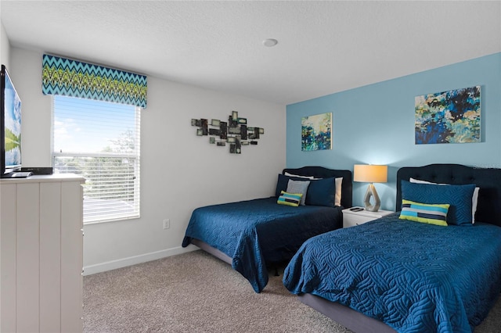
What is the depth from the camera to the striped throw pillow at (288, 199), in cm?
365.2
